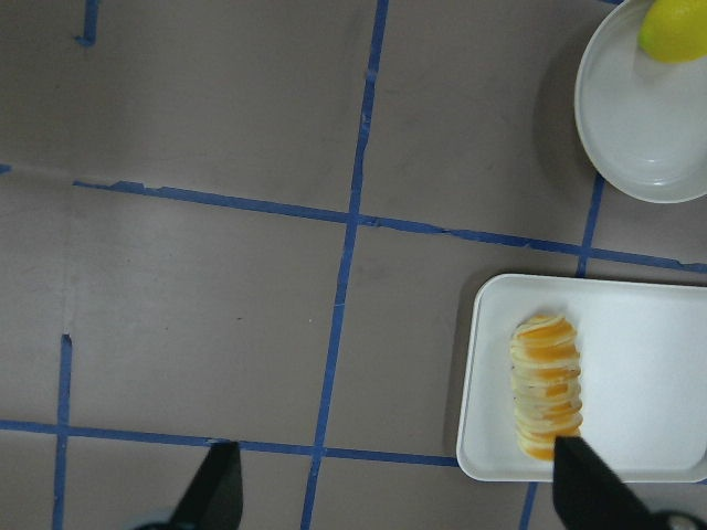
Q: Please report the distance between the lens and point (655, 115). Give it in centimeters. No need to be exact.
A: 49 cm
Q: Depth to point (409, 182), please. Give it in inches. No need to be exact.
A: 19 in
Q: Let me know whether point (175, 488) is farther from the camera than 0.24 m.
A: yes
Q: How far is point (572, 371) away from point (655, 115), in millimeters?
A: 260 mm
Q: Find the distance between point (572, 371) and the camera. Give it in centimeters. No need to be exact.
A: 49 cm
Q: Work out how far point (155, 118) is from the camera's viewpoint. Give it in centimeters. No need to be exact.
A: 45 cm
